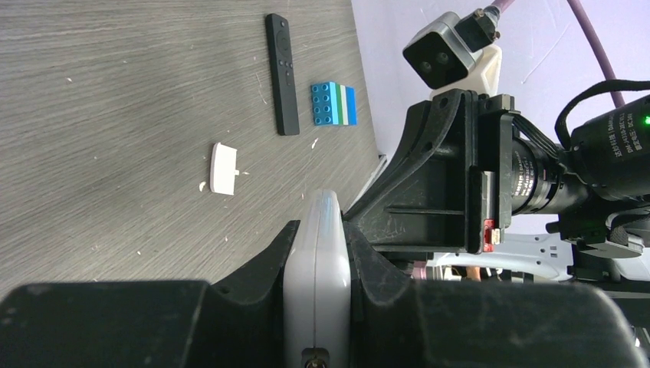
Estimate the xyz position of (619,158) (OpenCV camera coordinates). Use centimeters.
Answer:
(17.1, -1.5, 19.0)

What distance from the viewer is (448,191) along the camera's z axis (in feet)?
0.679

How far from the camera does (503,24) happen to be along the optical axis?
0.616m

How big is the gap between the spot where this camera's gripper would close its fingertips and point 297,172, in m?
0.322

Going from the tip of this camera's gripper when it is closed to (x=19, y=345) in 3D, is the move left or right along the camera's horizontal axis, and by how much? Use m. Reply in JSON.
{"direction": "left", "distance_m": 0.025}

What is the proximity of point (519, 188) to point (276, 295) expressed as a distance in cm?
20.2

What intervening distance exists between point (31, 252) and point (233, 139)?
0.645ft

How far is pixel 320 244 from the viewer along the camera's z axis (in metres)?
0.087

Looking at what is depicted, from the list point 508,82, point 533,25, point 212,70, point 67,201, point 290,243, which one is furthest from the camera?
point 508,82

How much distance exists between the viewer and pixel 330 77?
0.571 metres

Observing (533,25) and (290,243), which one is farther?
(533,25)

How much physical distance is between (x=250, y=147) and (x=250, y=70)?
0.089 metres

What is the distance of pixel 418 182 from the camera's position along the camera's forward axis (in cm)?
20.3

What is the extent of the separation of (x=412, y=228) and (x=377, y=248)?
0.027 m

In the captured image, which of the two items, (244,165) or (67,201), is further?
(244,165)

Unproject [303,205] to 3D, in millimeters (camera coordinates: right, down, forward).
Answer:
(-31, 30, 479)

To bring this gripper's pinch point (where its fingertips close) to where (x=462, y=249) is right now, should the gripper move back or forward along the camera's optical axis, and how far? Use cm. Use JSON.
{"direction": "forward", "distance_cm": 4.7}

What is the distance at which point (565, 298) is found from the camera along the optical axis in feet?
0.109

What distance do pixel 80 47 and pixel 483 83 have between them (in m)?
0.274

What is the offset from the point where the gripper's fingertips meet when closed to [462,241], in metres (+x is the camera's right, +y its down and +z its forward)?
(0.086, 0.016, 0.049)

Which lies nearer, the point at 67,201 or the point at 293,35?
the point at 67,201

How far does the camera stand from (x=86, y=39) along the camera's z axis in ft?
0.744

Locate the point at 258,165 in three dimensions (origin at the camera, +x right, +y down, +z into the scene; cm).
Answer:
(-7.8, -2.3, 39.1)

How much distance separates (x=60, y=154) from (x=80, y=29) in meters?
0.087

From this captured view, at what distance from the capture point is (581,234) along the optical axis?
255mm

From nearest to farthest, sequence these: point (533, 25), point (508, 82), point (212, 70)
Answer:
point (212, 70)
point (533, 25)
point (508, 82)

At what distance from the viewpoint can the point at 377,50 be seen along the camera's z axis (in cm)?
70.9
